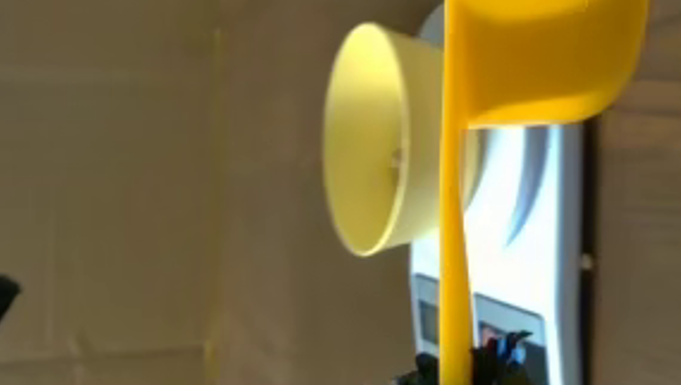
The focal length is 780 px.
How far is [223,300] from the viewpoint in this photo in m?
1.103

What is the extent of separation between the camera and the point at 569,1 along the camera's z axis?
107 mm

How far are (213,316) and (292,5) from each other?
53.2 centimetres

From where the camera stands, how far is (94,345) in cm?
113.6

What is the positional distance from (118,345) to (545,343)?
0.896 metres

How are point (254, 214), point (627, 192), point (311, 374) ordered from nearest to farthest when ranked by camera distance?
point (627, 192) → point (311, 374) → point (254, 214)

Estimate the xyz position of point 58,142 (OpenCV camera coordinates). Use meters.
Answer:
(-0.376, -0.069, 1.103)

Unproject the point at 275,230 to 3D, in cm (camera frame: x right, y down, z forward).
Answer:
(-6.6, 4.1, 86.2)

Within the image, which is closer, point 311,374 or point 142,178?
point 311,374

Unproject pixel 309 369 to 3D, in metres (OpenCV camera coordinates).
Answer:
(-0.026, 0.166, 0.751)

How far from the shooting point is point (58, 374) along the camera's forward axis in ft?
3.690

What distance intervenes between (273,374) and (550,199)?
0.577m

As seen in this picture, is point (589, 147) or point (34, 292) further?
point (34, 292)

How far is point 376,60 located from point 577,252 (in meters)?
0.156

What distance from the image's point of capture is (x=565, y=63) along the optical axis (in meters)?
0.110

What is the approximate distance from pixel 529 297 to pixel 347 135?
0.150 m

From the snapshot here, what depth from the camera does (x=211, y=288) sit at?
1.177 m

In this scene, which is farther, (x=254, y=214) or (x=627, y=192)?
(x=254, y=214)

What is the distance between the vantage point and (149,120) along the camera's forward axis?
1138mm

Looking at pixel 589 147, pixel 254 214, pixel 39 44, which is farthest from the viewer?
pixel 39 44

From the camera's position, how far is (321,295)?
2.370 feet

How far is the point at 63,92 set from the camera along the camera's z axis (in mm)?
1102

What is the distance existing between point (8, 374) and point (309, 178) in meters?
0.594
